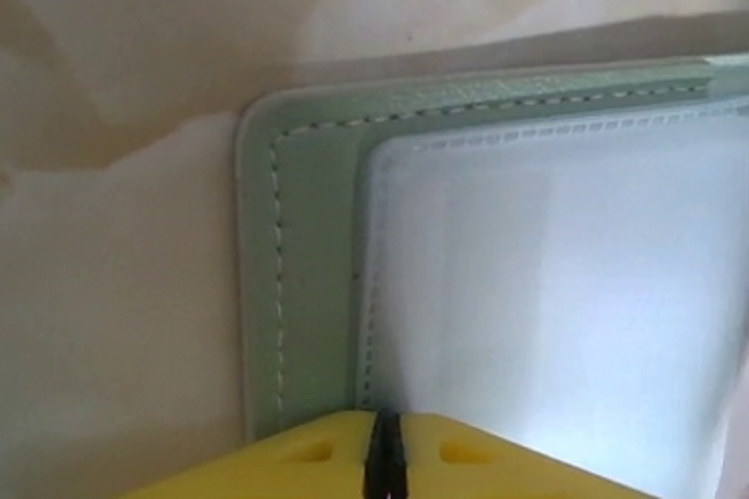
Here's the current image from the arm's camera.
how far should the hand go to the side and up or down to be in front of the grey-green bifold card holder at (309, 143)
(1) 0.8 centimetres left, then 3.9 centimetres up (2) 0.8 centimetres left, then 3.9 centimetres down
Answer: (1) 0.8 centimetres left, then 3.9 centimetres up
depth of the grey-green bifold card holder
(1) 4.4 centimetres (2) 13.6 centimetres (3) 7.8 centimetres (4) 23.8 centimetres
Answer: (3) 7.8 centimetres
